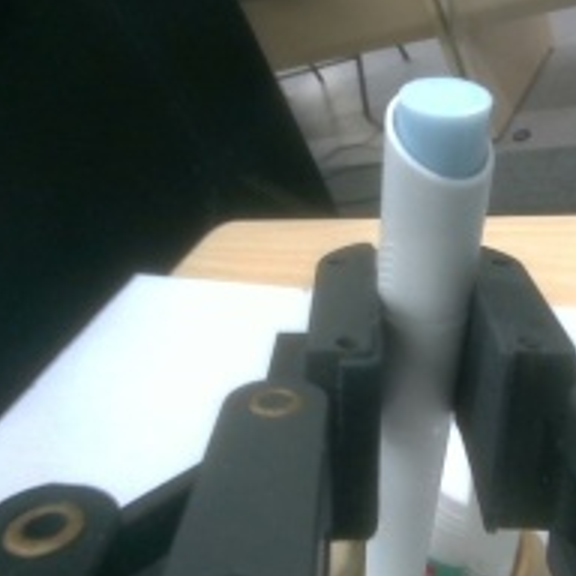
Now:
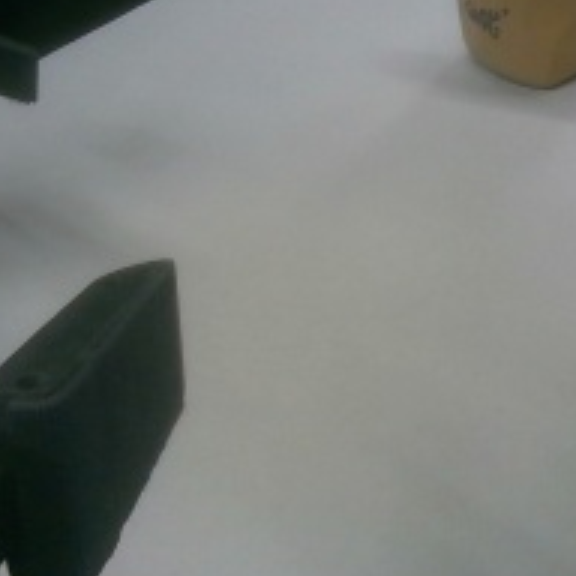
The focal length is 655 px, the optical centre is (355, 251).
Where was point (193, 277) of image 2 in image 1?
out of view
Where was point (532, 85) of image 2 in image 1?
out of view
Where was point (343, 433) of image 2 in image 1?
out of view
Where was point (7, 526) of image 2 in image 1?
on the gripper
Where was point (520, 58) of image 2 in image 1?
out of view
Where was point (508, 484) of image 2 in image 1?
out of view
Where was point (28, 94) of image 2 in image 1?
out of view
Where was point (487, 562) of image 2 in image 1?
out of view
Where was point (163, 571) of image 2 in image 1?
out of view
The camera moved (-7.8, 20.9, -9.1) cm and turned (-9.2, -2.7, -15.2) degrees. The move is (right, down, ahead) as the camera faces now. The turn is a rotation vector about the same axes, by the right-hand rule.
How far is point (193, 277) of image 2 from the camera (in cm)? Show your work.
Match in image 1: out of view, so can't triangulate
Depth ≈ 26.6 cm
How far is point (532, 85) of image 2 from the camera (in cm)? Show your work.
Match in image 1: out of view, so can't triangulate
Depth ≈ 31.0 cm
